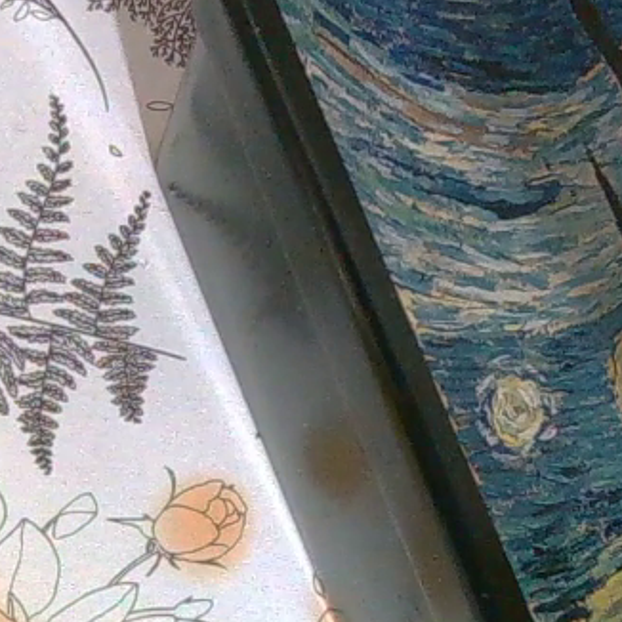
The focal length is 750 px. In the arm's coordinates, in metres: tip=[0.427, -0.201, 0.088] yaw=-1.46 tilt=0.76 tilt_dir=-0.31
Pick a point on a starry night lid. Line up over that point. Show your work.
Starry night lid: pixel (621, 203)
Spot straight below the gripper: (233, 512)
Error right in the picture: about 0.032 m
Error up in the picture: about 0.045 m
Picture right, in the arm's axes = (cos(yaw), sin(yaw)) = (cos(-1.46), sin(-1.46)) = (0.111, -0.994)
Picture up, in the arm's axes = (-sin(yaw), cos(yaw)) = (0.994, 0.111)
Move = error right * picture right + error up * picture up = 0.032 * (0.111, -0.994) + 0.045 * (0.994, 0.111) = (0.048, -0.027) m
Target = tip + move = (0.427, -0.201) + (0.048, -0.027) = (0.475, -0.228) m
Length of the move = sqrt(0.048^2 + (-0.027)^2) = 0.055 m
Lined up to begin with (within 0.02 m)? 0.055 >= 0.02, so no
